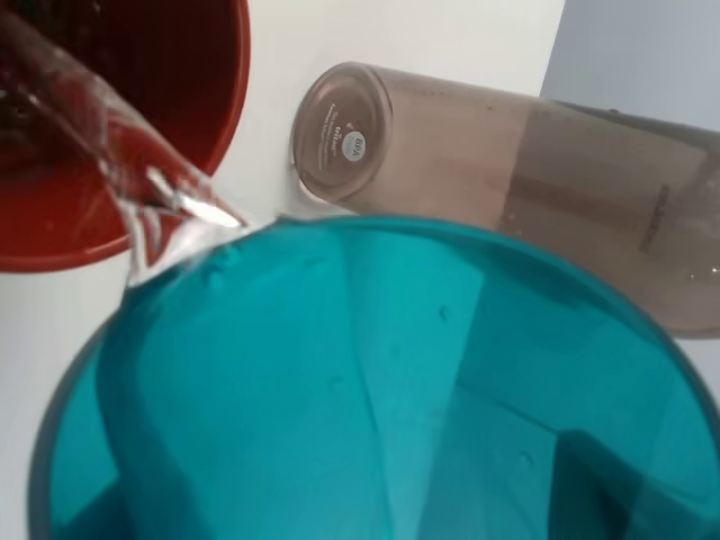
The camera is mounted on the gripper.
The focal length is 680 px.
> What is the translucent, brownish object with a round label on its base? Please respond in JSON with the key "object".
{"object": "bottle"}
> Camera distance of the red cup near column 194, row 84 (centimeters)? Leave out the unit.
16.9
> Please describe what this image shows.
The image shows a close view of a translucent teal container in front of a stream of clear liquid, with a red round container at the upper left and a brownish translucent bottle lying on a white surface.
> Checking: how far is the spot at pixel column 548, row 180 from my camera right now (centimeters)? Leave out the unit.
22.1
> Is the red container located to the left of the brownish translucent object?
Yes, it is.
